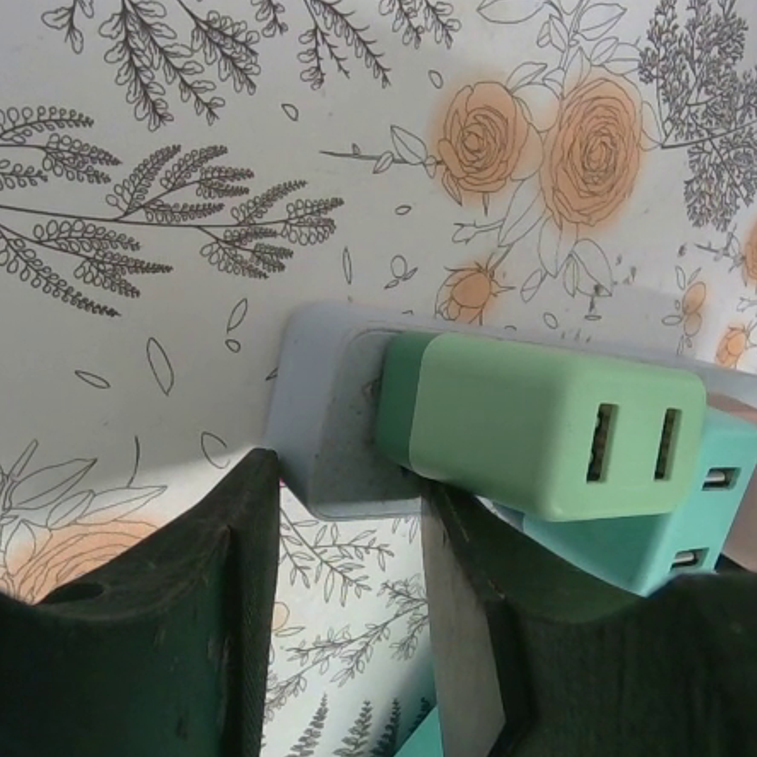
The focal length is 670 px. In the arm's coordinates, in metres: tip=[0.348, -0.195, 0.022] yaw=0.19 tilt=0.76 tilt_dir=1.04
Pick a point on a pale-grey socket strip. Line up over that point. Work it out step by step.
Pale-grey socket strip: at (323, 392)
Going straight down, the gripper lands at: (346, 467)
Offset right in the picture: about -0.009 m
Offset up in the picture: about 0.021 m
Picture right, in the arm's axes = (cos(yaw), sin(yaw)) = (cos(0.19), sin(0.19)) = (0.982, 0.189)
Picture up, in the arm's axes = (-sin(yaw), cos(yaw)) = (-0.189, 0.982)
Move = offset right * picture right + offset up * picture up = -0.009 * (0.982, 0.189) + 0.021 * (-0.189, 0.982) = (-0.013, 0.019) m
New position = tip + move = (0.348, -0.195) + (-0.013, 0.019) = (0.335, -0.176) m
Length of the move = sqrt((-0.013)^2 + 0.019^2) = 0.023 m
Already lined up (within 0.02 m)? 0.023 >= 0.02, so no
